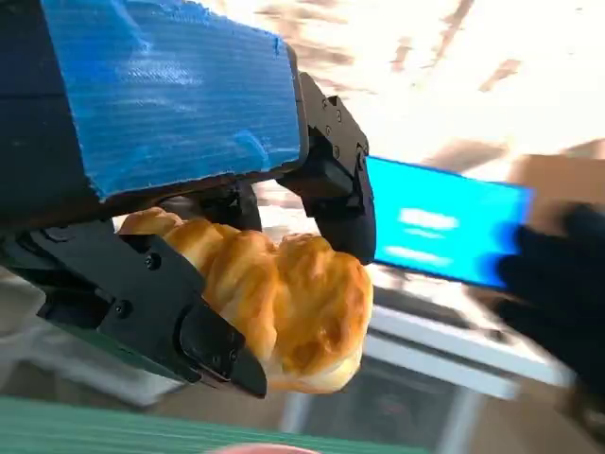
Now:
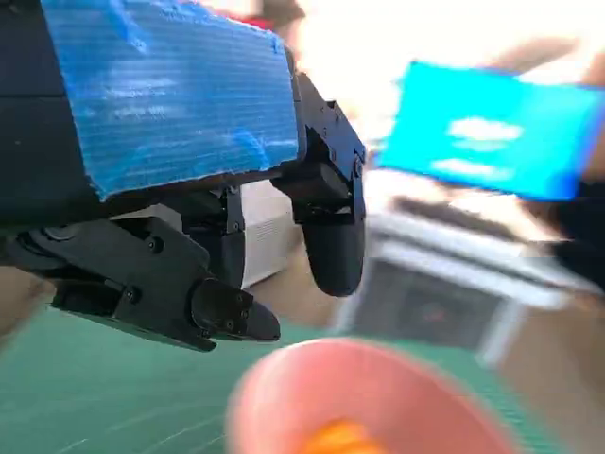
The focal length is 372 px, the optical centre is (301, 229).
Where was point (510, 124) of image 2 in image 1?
[452, 214]
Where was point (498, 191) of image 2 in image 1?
[445, 278]
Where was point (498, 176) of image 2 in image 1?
[443, 262]
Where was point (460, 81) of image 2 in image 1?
[405, 174]
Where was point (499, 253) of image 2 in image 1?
[451, 339]
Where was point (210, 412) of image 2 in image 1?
out of view
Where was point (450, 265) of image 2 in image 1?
[404, 352]
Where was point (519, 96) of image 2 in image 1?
[457, 189]
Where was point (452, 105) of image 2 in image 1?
[398, 195]
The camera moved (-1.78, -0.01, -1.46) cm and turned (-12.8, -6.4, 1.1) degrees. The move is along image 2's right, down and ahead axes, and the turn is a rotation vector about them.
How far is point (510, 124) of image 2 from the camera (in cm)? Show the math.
Match in image 1: (452, 214)
Lens distortion: small
Without the rotation = (452, 214) rotated by (12.8, 6.4, -1.1) degrees = (509, 122)
Shift in y = 122 − 124 = -2 px, too small to triangulate
Depth ≈ 108.7 cm
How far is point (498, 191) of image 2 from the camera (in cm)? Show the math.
Match in image 1: (445, 278)
Lens distortion: small
Without the rotation = (445, 278) rotated by (12.8, 6.4, -1.1) degrees = (495, 191)
Shift in x = 495 − 498 = -3 px, too small to triangulate
Depth ≈ 113.7 cm
